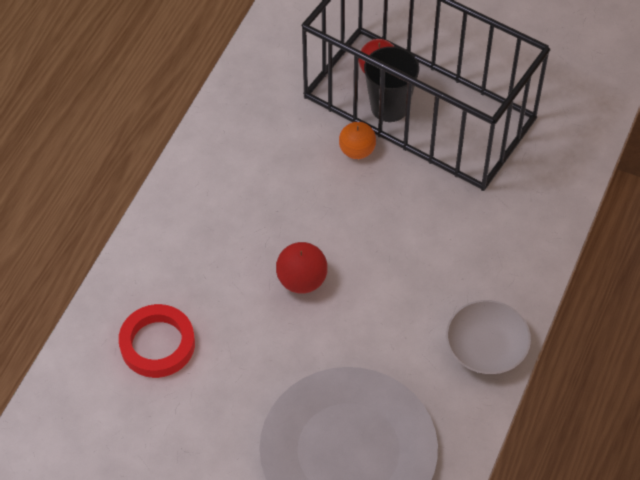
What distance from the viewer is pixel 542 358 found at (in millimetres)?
3084

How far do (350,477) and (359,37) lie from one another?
813 mm

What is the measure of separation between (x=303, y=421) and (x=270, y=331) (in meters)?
0.16

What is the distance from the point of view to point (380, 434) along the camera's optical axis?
209.2cm

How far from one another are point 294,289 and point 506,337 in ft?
1.07

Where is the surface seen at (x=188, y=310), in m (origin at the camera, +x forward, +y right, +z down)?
(2.210, -0.200, 0.107)

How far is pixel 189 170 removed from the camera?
2.35 metres

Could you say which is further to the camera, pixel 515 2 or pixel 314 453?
pixel 515 2

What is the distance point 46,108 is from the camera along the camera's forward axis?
3453 mm

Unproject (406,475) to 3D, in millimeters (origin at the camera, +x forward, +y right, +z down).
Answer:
(2052, 122, 332)

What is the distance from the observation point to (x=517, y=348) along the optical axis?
2.16 meters

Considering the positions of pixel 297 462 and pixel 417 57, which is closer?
pixel 297 462

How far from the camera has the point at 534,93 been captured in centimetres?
242.8

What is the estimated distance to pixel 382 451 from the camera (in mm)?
2078

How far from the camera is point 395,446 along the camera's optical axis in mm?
2082

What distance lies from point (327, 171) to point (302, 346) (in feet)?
1.06
